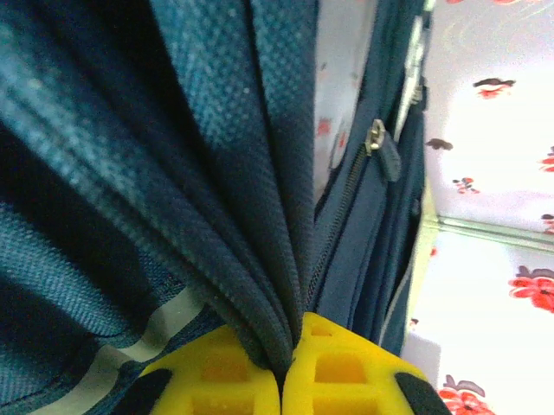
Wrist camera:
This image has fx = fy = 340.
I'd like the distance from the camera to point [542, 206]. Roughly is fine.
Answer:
Looks like 61 centimeters.
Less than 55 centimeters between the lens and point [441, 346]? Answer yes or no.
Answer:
No
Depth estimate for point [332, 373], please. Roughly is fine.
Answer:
Depth: 7 centimeters.
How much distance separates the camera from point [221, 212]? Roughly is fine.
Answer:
Estimated at 6 centimeters.
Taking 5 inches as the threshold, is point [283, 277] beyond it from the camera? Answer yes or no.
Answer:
No
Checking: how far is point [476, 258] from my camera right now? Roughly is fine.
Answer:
Approximately 76 centimeters.
